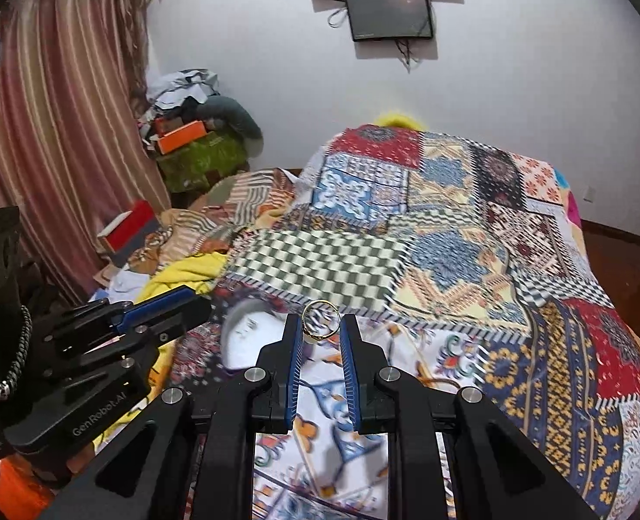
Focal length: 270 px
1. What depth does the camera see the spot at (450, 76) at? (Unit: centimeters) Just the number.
97.8
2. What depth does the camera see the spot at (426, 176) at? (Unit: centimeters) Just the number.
60.4
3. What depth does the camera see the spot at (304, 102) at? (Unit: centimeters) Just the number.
136.2
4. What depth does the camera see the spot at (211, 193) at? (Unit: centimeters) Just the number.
109.6
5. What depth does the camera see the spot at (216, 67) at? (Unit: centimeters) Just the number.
133.1
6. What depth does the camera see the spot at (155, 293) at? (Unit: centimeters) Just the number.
45.8
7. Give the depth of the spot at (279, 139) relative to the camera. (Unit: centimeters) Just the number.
158.9
